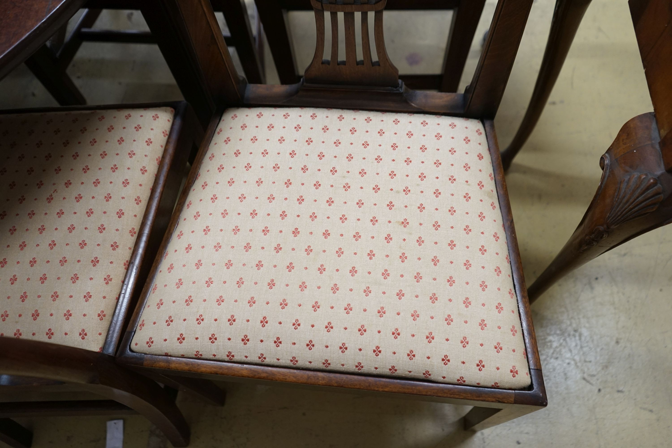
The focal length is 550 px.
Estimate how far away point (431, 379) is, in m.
0.69
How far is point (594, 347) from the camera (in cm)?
106.4
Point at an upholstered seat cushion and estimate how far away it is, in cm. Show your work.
Position in the image: (343, 250)
Edge pixels: (171, 242), (507, 261)
Size in pixels = sqrt((507 - 171)**2 + (261 - 242)**2) = 337 px
Real size ~ 44.9 cm
Distance = focal length * real size / size in pixels = 550 * 44.9 / 337 = 73.3 cm
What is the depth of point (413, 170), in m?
0.79
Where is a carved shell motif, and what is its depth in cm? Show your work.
Position in the image: (628, 205)
Edge pixels: (580, 250), (656, 179)
Size in pixels = sqrt((656 - 580)**2 + (250 - 179)**2) = 104 px
Real size ~ 12.5 cm
Distance = focal length * real size / size in pixels = 550 * 12.5 / 104 = 66.1 cm
